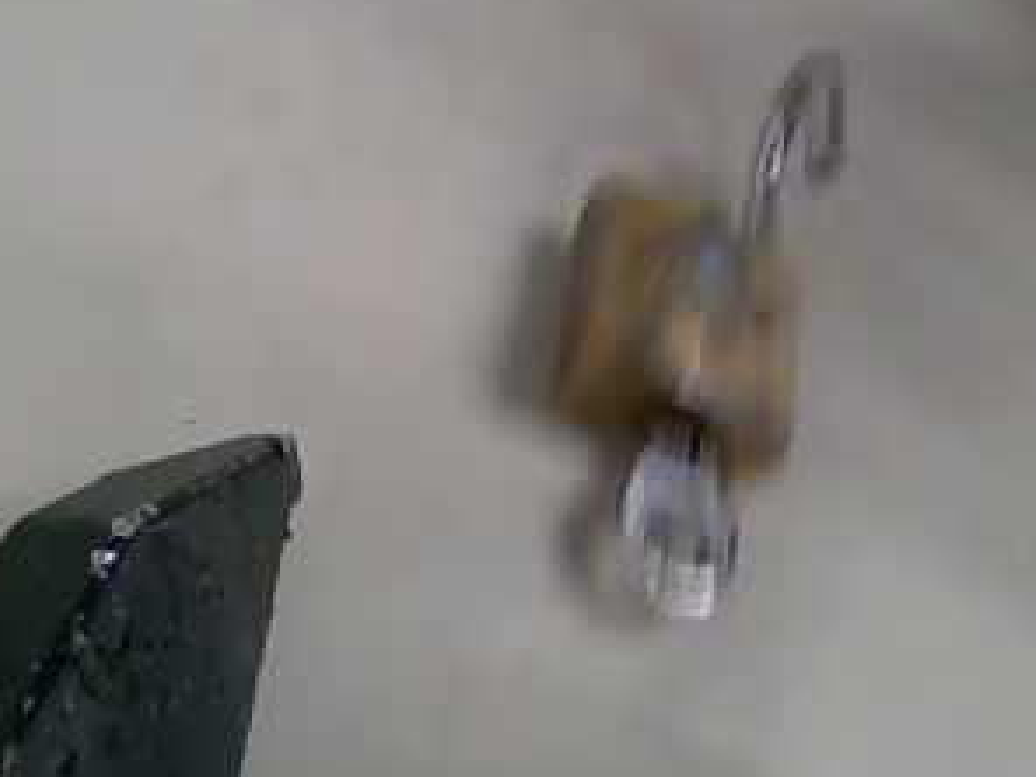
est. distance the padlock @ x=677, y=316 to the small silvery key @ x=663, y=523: 0.018 metres
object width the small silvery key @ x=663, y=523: 0.010 metres
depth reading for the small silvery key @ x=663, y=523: 0.115 metres
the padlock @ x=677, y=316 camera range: 0.120 metres
